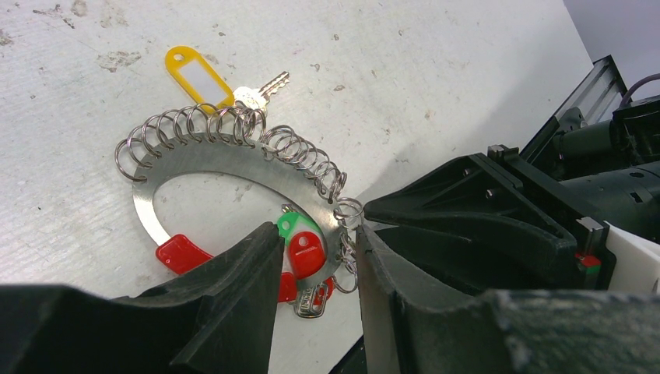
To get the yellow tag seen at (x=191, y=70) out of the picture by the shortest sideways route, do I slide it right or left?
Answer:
Left.
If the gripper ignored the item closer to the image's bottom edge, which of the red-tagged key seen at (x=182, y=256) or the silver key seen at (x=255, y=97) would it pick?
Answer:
The silver key.
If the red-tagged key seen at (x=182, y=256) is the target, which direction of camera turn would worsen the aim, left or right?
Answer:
Right.
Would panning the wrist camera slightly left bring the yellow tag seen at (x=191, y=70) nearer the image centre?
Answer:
Yes.
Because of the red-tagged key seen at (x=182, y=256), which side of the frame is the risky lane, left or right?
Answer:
Left.
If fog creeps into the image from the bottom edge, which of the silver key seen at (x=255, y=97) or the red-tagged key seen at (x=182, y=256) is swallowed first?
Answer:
The red-tagged key.
